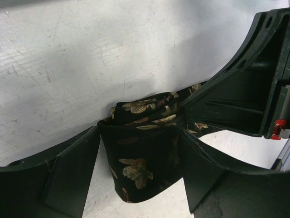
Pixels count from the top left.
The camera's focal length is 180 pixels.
Quick sanity check: is the coil seen at x=143, y=150 closer than 4 centimetres to the end effector tips?

Yep.

